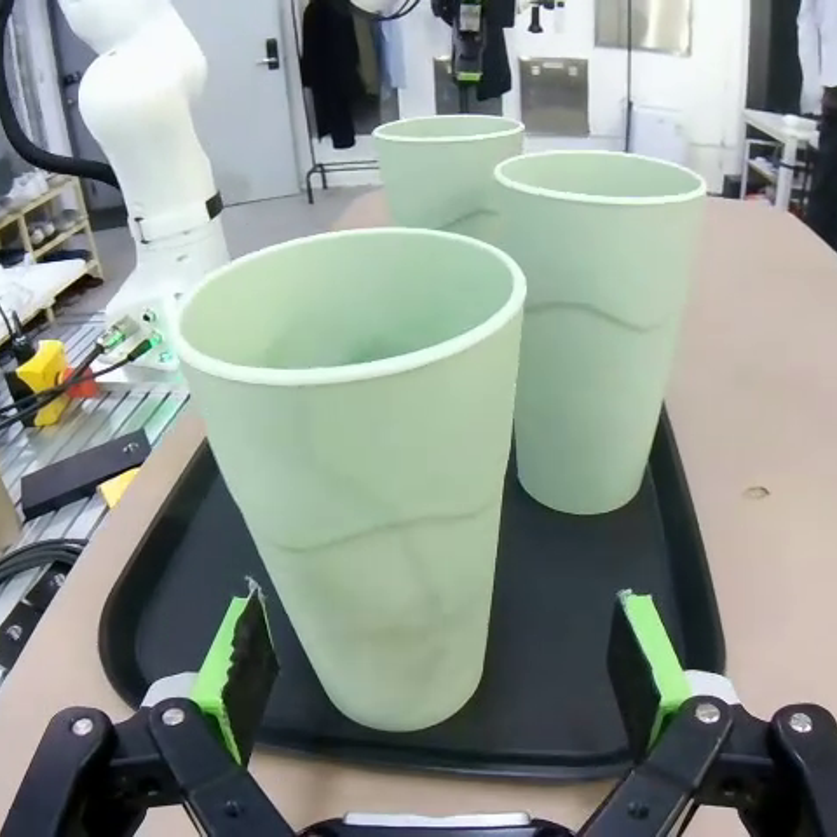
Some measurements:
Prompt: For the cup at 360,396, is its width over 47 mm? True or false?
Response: True

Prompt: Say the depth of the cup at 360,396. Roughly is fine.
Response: 12 cm

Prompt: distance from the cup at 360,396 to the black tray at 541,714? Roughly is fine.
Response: 15 cm

